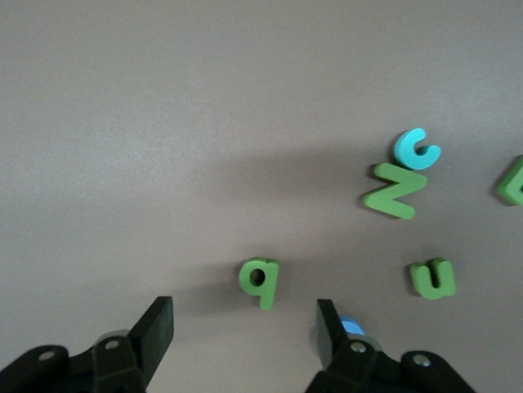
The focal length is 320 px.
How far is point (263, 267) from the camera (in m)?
0.203
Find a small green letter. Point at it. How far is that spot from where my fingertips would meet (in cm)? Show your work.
Where the fingertips would meet: at (244, 320), depth ≈ 16.4 cm
Small green letter: at (262, 286), depth ≈ 20.4 cm
Forward = object depth - fingertip depth = 20.4 - 16.4 = 4.0 cm
Right of the fingertips ≈ 0.9 cm
Down from the fingertips ≈ -0.6 cm
Distance = sqrt(forward^2 + right^2 + down^2) = sqrt(4.0^2 + 0.9^2 + (-0.6)^2) = 4.1 cm
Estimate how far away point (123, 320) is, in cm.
21.4
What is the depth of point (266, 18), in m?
0.192
